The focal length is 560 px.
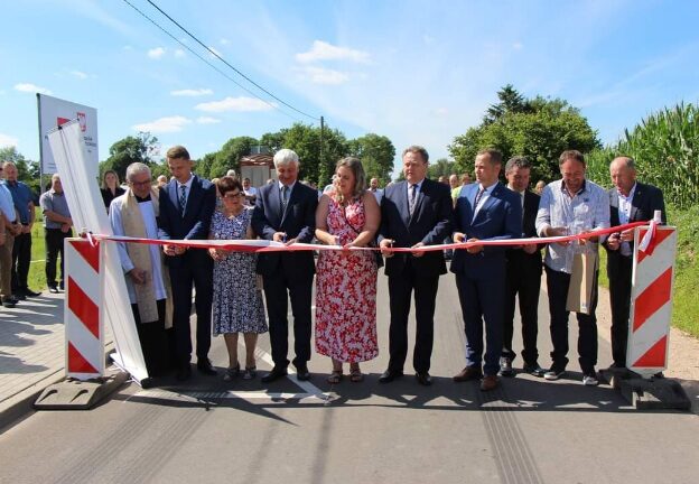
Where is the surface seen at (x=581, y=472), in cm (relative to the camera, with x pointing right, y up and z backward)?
(145, -143, -346)

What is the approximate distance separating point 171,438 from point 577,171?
406cm

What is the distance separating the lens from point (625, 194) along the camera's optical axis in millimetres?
5172

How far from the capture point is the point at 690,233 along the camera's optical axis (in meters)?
10.8

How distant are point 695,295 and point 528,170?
462 centimetres

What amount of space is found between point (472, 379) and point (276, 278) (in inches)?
82.8

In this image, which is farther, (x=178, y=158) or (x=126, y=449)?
(x=178, y=158)

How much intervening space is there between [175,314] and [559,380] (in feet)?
12.4

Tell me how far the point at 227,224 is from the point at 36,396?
2.20 meters

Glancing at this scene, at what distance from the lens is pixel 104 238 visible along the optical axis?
16.0 feet

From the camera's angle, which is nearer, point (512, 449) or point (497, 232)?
point (512, 449)

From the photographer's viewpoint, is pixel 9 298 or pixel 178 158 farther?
pixel 9 298

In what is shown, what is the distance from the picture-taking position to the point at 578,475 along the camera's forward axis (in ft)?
11.2

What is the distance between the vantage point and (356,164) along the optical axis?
5.05 metres

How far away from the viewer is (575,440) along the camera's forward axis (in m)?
3.92

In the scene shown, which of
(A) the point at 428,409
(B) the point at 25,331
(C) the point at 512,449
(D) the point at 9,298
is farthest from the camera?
(D) the point at 9,298

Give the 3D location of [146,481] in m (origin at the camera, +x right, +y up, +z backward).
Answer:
(-1.25, -1.47, -3.42)

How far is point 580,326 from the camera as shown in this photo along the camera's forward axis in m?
5.18

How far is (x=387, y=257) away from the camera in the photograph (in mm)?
5094

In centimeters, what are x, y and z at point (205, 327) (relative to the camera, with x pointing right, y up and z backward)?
(-141, -84, -545)

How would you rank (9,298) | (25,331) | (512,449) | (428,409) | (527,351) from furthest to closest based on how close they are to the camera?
(9,298), (25,331), (527,351), (428,409), (512,449)

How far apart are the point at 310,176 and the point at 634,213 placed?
209 feet

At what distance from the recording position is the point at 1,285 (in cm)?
845
